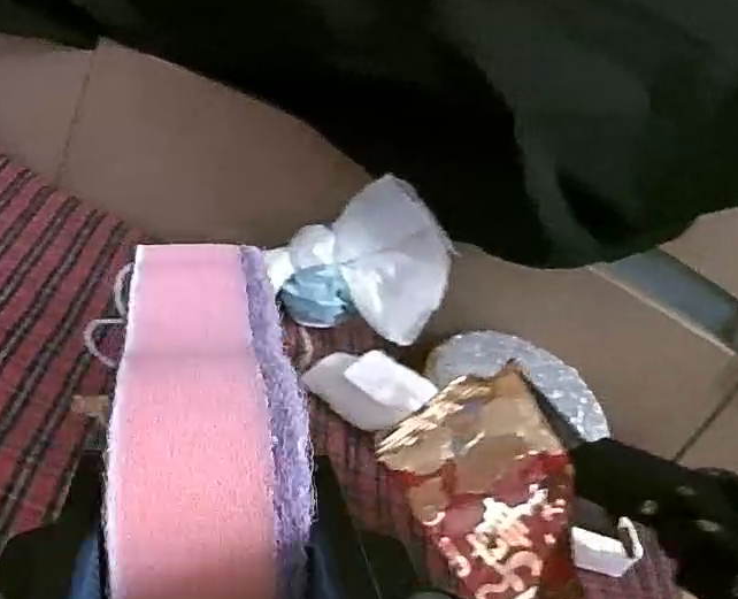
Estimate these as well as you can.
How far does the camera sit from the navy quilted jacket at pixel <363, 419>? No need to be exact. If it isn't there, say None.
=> None
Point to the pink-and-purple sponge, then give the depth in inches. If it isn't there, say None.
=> <195, 466>, 4 inches
